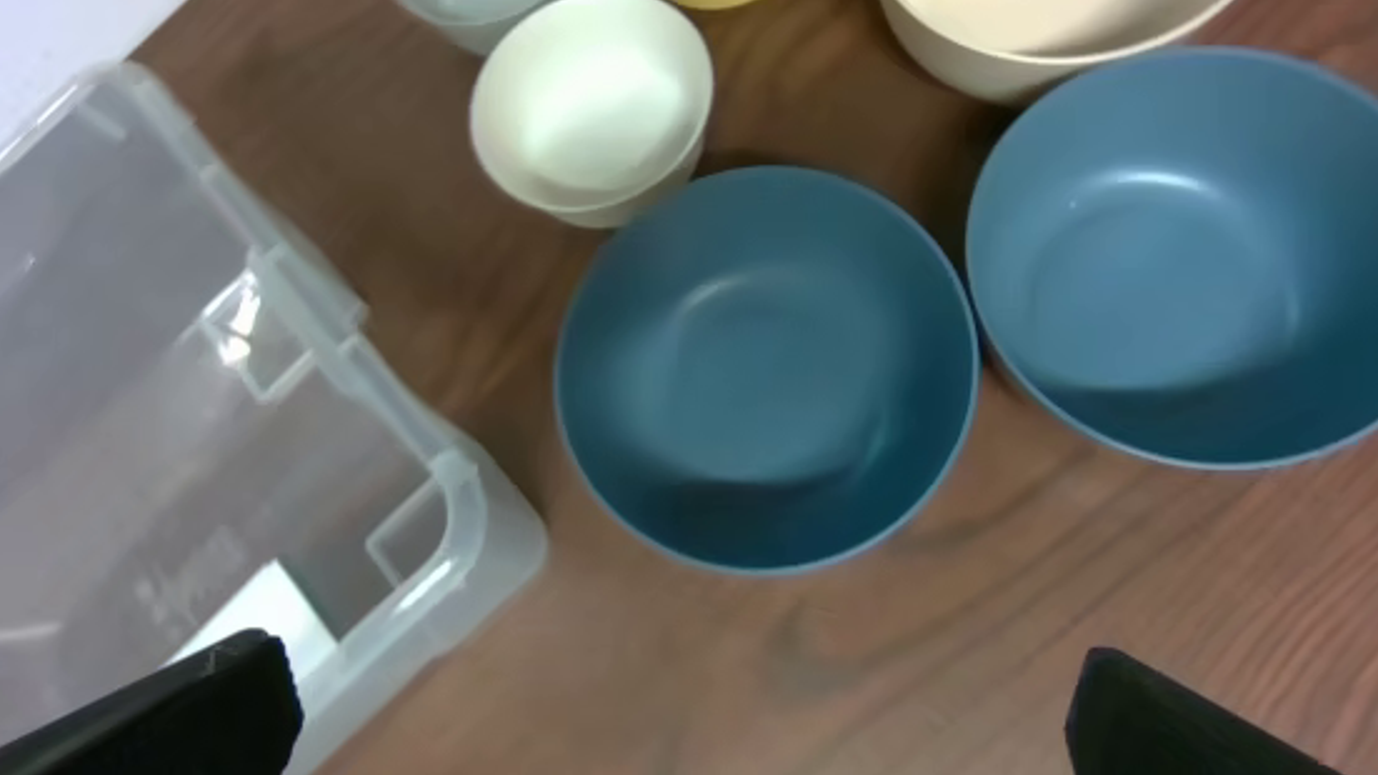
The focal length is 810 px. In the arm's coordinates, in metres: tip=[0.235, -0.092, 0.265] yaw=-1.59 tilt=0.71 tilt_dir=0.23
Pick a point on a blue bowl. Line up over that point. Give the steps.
Blue bowl: at (769, 353)
Where the gripper would land: (804, 644)
Gap right in the picture ≈ -0.012 m
Gap up in the picture ≈ 0.133 m
Picture right, in the arm's axes = (cos(yaw), sin(yaw)) = (cos(-1.59), sin(-1.59)) = (-0.019, -1.000)
Picture up, in the arm's axes = (-sin(yaw), cos(yaw)) = (1.000, -0.019)
Move = gap right * picture right + gap up * picture up = -0.012 * (-0.019, -1.000) + 0.133 * (1.000, -0.019) = (0.133, 0.009) m
Goal = tip + move = (0.235, -0.092) + (0.133, 0.009) = (0.368, -0.083) m
Distance to move = sqrt(0.133^2 + 0.009^2) = 0.133 m
Lined up before the move (within 0.02 m)? 0.133 >= 0.02, so no
